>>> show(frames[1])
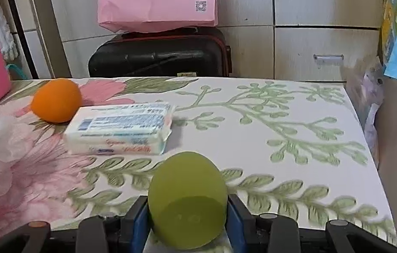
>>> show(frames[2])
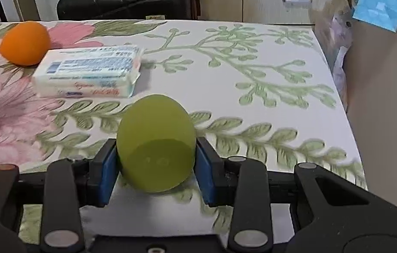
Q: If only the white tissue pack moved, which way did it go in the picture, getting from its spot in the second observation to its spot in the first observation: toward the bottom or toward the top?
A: Toward the bottom
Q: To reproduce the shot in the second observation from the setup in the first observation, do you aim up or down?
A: Down
